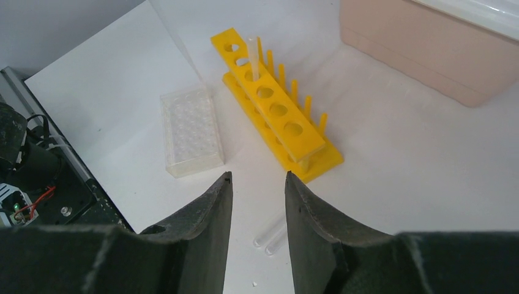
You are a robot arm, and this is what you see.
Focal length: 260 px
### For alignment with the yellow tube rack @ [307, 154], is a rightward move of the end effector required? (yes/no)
yes

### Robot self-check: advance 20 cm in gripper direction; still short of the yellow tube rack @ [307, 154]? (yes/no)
no

